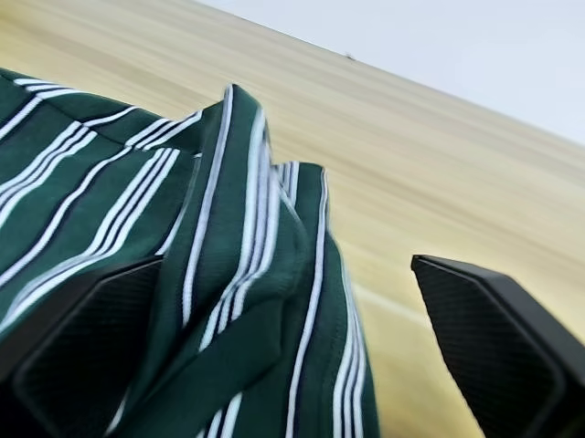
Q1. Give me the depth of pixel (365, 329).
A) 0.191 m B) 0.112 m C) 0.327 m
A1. B

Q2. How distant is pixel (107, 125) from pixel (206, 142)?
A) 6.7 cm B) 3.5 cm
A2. A

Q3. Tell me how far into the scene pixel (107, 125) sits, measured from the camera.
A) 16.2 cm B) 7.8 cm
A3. A

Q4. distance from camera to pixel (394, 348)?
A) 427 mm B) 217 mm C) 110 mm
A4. C

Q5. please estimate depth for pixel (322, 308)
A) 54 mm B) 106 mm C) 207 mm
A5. B

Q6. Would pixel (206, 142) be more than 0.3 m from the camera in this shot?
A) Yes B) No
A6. B

